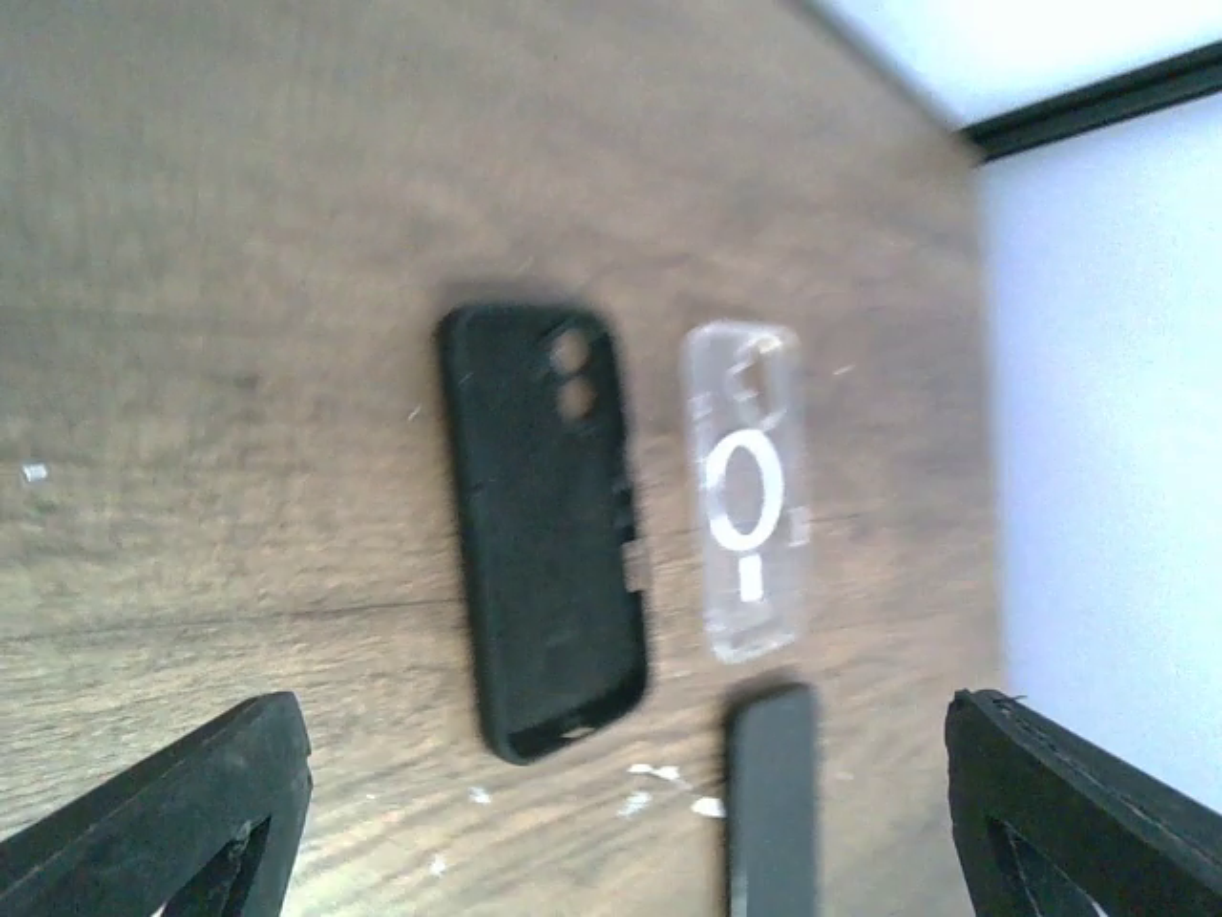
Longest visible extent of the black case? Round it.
around 15 cm

